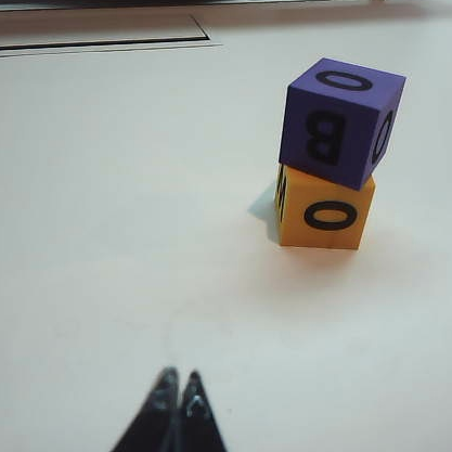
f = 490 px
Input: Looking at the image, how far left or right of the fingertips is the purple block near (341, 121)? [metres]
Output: 0.067 right
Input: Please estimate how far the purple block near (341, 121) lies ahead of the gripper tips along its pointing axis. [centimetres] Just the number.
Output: 18.2
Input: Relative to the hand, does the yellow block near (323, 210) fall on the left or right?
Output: right
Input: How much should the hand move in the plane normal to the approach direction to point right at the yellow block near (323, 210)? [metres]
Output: 0.063 right; 0.072 down
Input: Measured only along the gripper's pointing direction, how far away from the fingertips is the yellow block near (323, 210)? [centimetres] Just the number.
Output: 18.7
